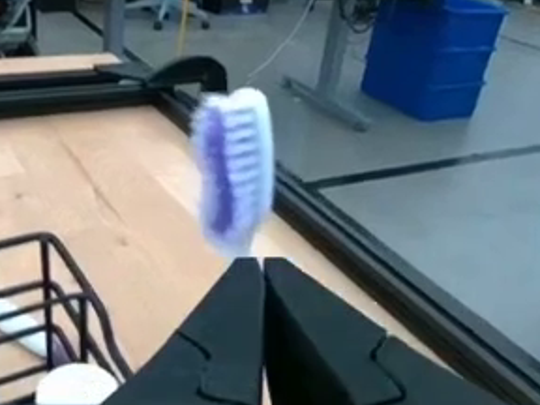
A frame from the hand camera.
camera-to-spot at pixel (x=248, y=21) distance	15 ft
depth reading for the spot at pixel (x=261, y=51)	12 ft
viewer distance to the spot at pixel (x=522, y=134)	11 ft
